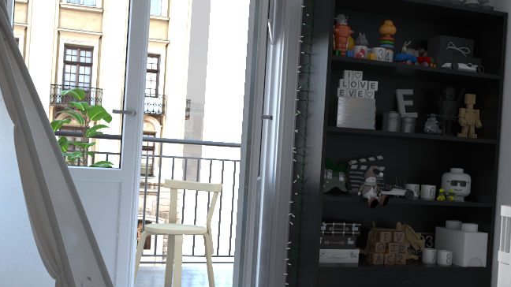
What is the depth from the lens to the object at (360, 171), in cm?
336.1
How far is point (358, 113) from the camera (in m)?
3.096
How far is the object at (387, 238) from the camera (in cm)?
338.2
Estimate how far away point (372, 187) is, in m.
3.025
